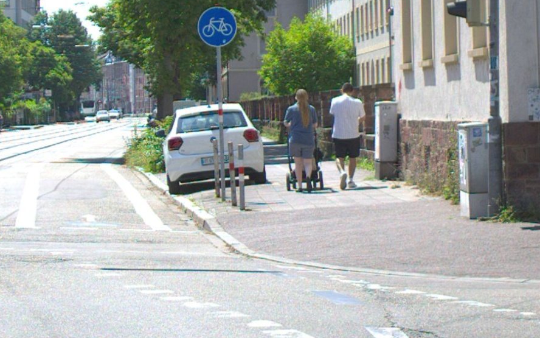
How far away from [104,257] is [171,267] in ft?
4.76

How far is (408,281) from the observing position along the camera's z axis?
1886 centimetres

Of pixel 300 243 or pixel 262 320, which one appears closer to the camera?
pixel 262 320

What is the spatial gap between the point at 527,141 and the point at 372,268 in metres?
3.73

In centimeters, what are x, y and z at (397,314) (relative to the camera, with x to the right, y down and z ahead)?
(93, 105, 1530)

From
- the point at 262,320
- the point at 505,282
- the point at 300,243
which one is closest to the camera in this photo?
the point at 262,320

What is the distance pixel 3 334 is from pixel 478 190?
13769 millimetres

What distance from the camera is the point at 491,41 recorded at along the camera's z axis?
85.4 ft

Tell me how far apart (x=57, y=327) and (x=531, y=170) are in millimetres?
10322

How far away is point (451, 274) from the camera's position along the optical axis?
19.7 m

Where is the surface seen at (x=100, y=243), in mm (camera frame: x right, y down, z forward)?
(-1919, 841, 23506)

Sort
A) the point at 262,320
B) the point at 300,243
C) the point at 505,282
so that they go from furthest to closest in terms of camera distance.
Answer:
the point at 300,243 → the point at 505,282 → the point at 262,320

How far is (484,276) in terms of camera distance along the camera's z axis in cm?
1938

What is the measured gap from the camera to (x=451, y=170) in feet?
96.8

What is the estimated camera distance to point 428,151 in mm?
32128

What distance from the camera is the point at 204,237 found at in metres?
25.3

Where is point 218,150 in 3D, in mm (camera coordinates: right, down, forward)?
(-872, -313, 35543)

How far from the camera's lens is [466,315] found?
1527cm

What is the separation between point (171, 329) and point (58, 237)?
1031cm

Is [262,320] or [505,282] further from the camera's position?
[505,282]

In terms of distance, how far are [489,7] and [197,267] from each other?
531 cm

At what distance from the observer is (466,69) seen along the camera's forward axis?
28489 millimetres
